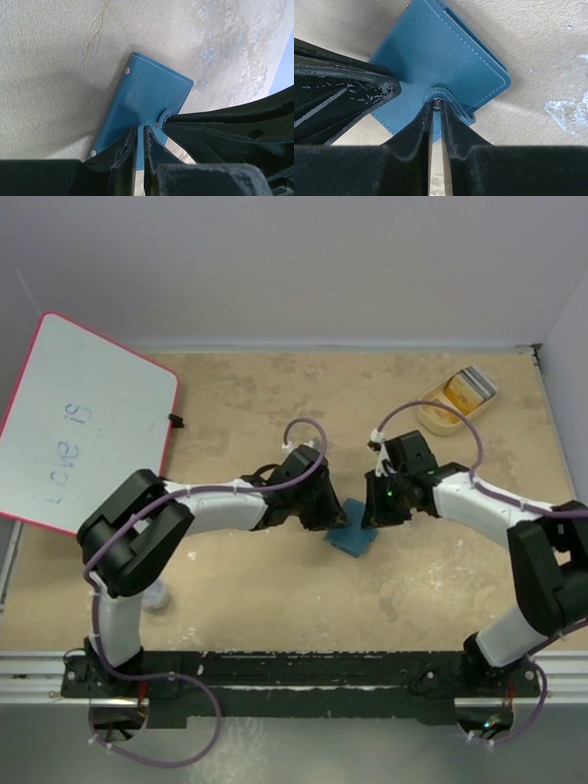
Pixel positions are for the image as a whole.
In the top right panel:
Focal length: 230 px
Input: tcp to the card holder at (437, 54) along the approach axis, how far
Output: The card holder at (437, 54) is 2.0 cm ahead.
